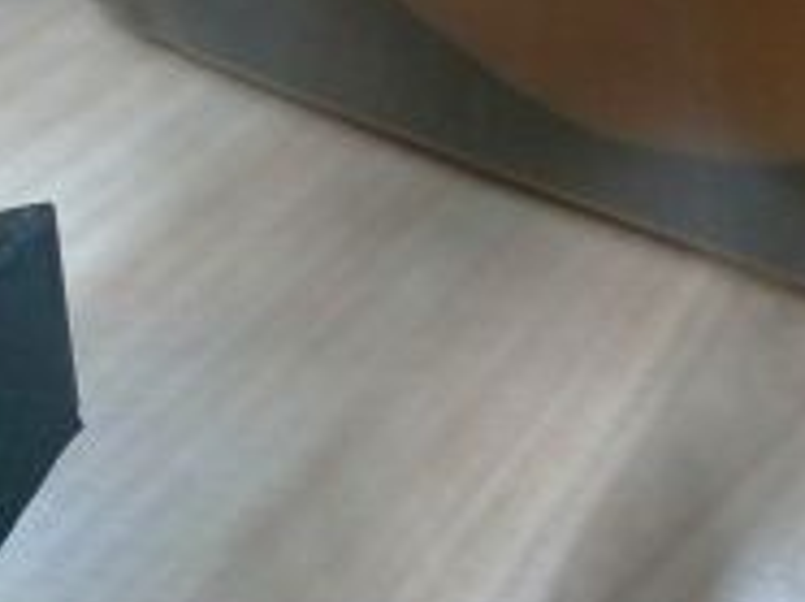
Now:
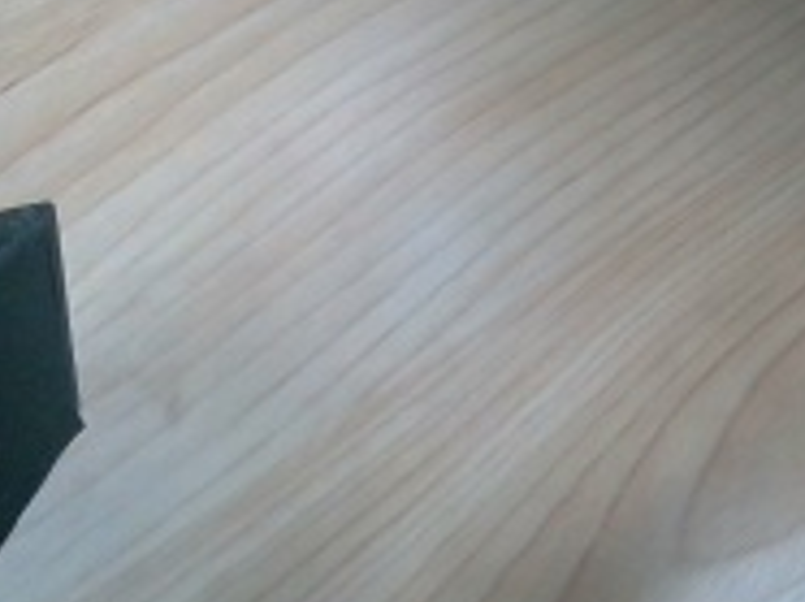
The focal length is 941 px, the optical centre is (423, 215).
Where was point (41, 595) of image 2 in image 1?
out of view
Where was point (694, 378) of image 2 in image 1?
out of view
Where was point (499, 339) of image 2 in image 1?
out of view
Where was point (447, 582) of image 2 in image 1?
out of view
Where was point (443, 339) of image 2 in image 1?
out of view
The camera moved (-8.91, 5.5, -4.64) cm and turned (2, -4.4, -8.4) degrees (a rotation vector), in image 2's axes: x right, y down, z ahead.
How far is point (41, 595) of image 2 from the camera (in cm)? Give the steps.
Match in image 1: out of view, so can't triangulate
Estimated depth ≈ 12.3 cm
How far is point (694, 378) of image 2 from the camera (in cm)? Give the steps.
Match in image 1: out of view, so can't triangulate
Estimated depth ≈ 14.6 cm
